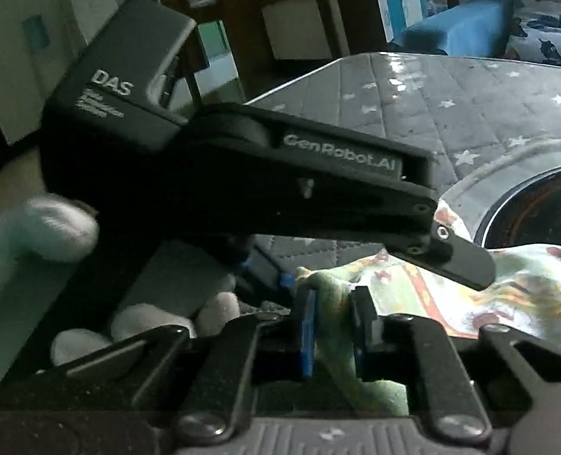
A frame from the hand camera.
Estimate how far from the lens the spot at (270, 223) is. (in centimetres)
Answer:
Approx. 15.0 centimetres
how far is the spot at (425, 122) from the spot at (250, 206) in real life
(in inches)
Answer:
Approx. 14.8 inches
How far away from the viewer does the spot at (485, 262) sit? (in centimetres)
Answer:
Approx. 16.6 centimetres
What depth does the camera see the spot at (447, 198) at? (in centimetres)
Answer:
Approx. 33.6 centimetres
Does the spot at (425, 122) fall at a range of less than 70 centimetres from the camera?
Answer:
Yes
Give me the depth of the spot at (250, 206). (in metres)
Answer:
Approx. 0.146 metres
